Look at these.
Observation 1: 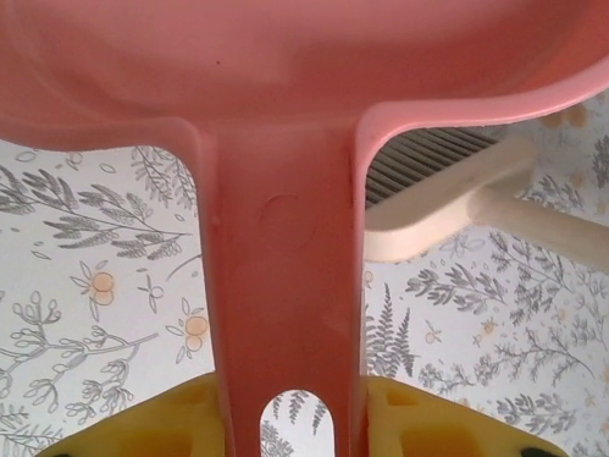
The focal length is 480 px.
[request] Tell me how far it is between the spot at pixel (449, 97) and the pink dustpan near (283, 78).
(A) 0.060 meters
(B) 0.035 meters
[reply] B
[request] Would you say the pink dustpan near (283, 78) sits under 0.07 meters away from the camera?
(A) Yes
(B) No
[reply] B
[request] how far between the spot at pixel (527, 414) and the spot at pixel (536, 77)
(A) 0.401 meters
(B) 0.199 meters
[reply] A
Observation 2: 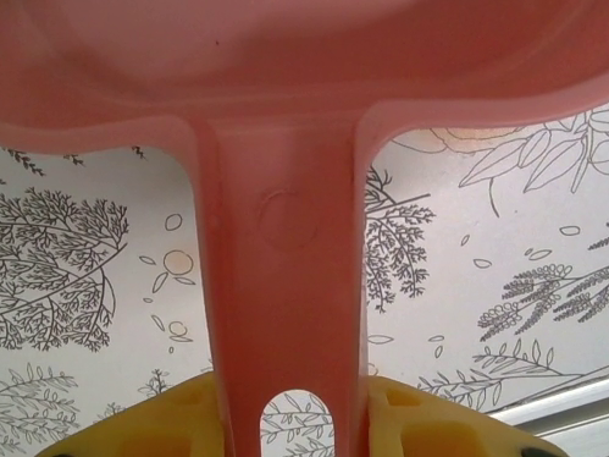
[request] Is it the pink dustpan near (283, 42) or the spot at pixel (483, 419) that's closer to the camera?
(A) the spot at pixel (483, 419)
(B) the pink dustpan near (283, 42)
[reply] A
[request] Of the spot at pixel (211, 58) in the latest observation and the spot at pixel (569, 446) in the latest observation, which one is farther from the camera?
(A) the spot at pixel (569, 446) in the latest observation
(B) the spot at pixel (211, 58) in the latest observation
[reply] A
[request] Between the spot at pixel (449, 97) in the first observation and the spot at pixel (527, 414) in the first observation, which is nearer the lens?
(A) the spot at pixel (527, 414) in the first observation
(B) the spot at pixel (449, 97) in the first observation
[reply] B
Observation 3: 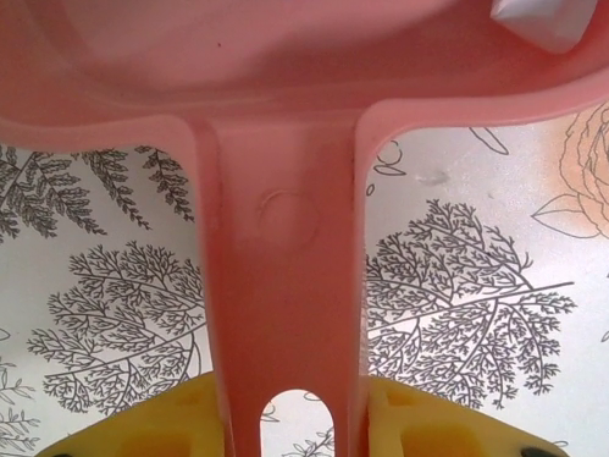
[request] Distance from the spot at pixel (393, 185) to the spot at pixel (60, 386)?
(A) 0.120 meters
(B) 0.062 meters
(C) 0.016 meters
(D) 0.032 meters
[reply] A
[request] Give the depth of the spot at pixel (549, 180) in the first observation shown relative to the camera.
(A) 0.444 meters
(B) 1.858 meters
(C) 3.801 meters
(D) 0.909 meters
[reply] A
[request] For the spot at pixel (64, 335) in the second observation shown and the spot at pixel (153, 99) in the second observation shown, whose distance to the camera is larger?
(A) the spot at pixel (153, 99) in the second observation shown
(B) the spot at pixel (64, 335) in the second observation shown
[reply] B
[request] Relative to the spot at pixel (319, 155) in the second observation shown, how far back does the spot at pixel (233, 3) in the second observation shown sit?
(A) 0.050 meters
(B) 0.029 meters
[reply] B
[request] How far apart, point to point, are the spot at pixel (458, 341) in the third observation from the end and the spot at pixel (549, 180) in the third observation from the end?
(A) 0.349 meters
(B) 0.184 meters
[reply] B
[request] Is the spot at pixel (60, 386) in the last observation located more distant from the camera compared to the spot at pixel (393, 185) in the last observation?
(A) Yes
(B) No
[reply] A
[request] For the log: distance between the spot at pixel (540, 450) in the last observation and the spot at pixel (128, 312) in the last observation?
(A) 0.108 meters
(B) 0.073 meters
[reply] A
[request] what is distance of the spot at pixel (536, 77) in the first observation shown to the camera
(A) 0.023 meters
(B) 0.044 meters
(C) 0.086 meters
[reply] C
